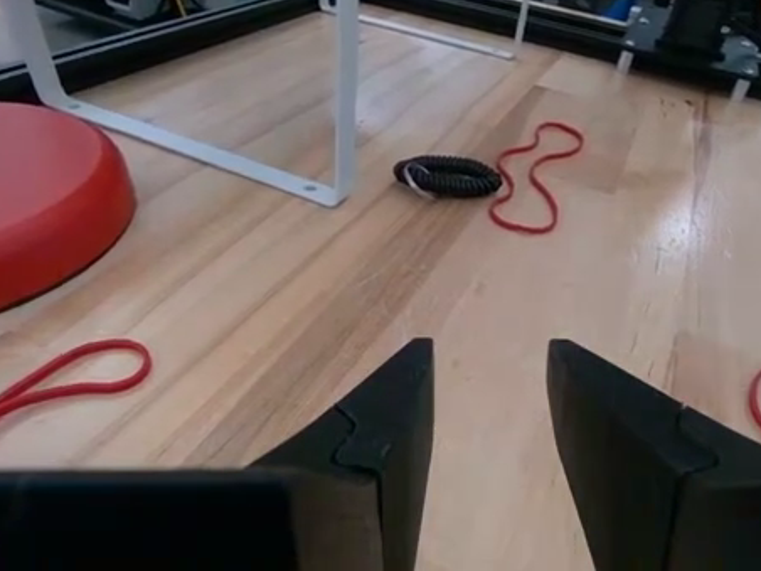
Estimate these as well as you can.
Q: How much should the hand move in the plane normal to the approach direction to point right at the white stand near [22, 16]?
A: 248 mm left and 87 mm up
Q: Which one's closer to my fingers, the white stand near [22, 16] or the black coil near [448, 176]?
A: The black coil
